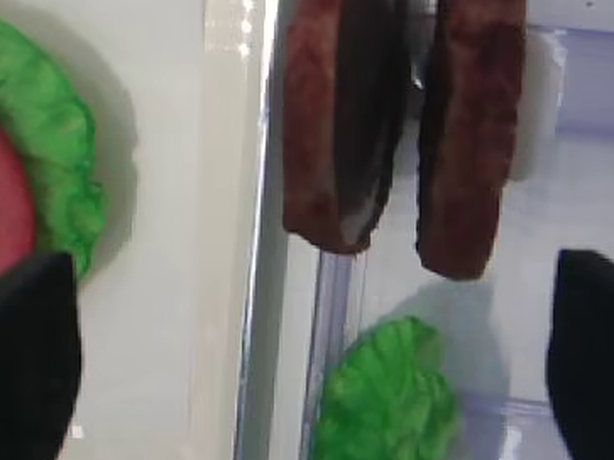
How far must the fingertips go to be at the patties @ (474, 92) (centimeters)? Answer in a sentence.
I'd put it at 6.5 cm.
